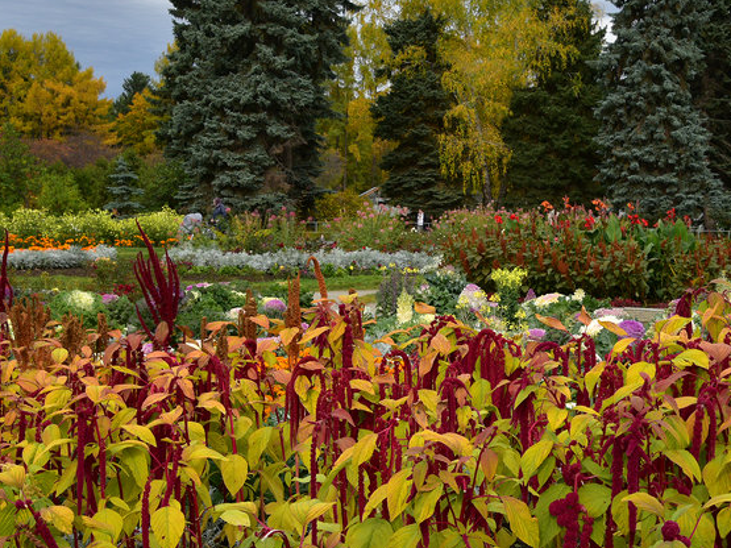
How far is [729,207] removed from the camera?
23.0 meters

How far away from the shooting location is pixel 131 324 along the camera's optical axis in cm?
582

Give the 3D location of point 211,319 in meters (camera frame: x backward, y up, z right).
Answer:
(-5.51, -0.28, -0.95)

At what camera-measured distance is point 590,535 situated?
1.55 meters

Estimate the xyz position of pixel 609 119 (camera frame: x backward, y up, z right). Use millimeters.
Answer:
(-23749, 4438, 6990)

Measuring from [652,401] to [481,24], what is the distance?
26.0 meters

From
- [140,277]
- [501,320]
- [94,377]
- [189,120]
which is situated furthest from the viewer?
[189,120]

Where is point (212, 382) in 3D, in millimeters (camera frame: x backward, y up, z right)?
(-2233, -277, -383)

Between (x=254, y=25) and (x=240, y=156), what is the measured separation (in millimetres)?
3574

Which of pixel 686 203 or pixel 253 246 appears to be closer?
pixel 253 246

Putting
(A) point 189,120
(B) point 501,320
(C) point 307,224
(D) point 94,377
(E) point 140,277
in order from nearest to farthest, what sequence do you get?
(D) point 94,377 < (E) point 140,277 < (B) point 501,320 < (C) point 307,224 < (A) point 189,120

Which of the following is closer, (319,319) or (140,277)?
(319,319)

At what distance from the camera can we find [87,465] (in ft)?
6.14

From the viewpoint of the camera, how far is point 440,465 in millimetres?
1492

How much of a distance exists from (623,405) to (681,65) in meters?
24.1

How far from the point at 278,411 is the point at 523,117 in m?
24.8

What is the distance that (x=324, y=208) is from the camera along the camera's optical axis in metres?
25.4

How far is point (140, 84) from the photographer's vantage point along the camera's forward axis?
151 ft

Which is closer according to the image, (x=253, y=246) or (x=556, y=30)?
(x=253, y=246)

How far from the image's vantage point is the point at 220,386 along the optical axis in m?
2.05

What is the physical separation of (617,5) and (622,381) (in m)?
24.4

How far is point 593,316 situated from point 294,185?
20.3 meters

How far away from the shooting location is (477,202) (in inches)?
1023
